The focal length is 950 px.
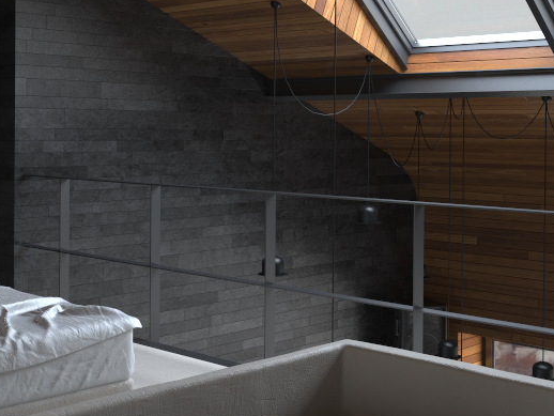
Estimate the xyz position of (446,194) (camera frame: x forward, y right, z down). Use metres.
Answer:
(9.49, 1.70, -0.14)

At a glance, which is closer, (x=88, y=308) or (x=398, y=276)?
(x=88, y=308)

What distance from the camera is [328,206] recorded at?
8768 millimetres

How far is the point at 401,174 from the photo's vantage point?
376 inches

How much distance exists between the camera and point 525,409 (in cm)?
247

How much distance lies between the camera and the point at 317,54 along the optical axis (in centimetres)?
722

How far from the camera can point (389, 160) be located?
940cm

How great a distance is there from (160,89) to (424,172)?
3.28 meters

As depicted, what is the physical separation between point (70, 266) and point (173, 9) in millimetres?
2061

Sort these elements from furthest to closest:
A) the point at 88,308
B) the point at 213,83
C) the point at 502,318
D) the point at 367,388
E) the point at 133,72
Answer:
the point at 502,318
the point at 213,83
the point at 133,72
the point at 88,308
the point at 367,388

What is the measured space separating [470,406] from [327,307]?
626 centimetres

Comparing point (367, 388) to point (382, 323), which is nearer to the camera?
point (367, 388)

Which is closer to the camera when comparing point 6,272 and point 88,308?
point 88,308

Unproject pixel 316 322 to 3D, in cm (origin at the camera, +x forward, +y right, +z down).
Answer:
(874, 36, 104)

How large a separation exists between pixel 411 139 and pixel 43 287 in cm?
371

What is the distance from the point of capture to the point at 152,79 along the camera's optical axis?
7184 millimetres

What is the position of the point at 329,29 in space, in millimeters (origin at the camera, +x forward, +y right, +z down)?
(6679, 377, -1271)

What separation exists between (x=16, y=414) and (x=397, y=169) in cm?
708

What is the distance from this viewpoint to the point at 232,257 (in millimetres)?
7919

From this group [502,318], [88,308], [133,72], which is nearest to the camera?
[88,308]

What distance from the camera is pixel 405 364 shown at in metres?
2.74

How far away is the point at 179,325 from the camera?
755 centimetres

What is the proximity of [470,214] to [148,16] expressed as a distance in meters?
3.95
